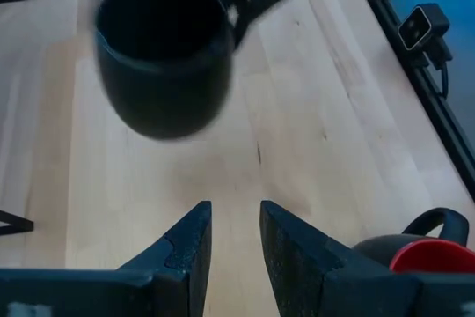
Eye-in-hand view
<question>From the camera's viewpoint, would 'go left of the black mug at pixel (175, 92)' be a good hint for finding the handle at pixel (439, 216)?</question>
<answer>no</answer>
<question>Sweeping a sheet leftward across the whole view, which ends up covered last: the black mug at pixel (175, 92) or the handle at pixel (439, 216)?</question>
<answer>the black mug</answer>
